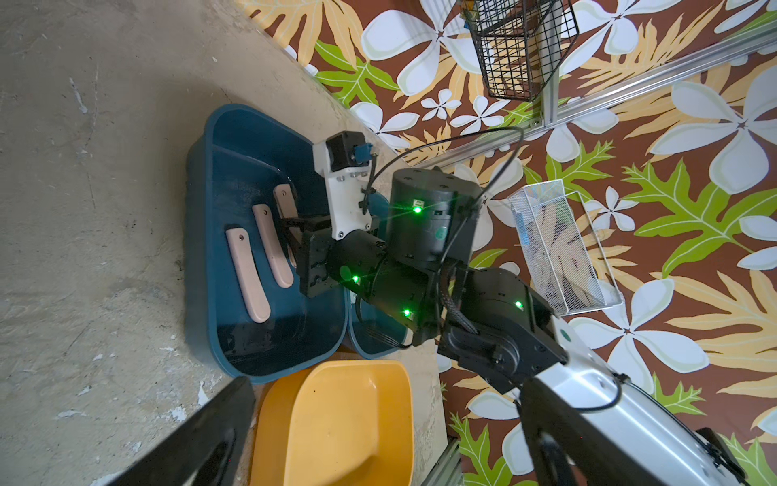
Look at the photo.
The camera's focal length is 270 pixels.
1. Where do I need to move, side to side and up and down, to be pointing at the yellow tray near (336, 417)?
left 68 millimeters; down 280 millimeters
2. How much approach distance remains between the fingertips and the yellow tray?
165 millimeters
